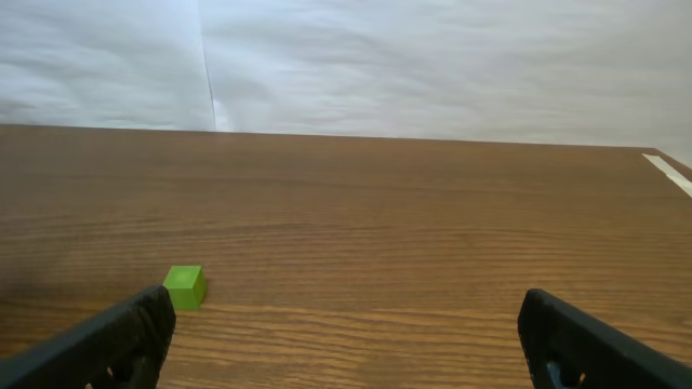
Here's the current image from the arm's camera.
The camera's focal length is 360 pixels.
From the fingertips, the distance to the green cube at 185,285 comes to 10 inches.
